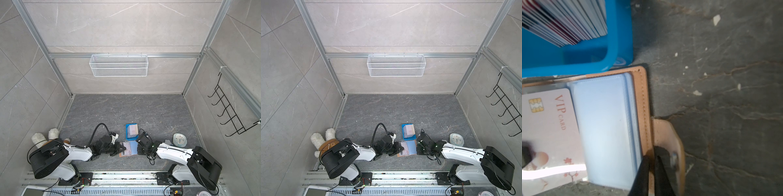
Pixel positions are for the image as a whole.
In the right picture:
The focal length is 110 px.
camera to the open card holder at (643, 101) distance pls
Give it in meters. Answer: The camera is 0.093 meters from the open card holder at (643, 101).
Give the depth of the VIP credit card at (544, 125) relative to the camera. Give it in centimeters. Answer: 10.2 centimeters or so.
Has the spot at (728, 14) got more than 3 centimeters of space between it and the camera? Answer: Yes.
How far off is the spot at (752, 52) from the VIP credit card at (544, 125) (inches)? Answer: ~6.9 inches
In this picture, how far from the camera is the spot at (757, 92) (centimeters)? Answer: Its depth is about 7.3 centimeters.
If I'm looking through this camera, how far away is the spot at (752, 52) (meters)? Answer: The spot at (752, 52) sits about 0.071 meters away.
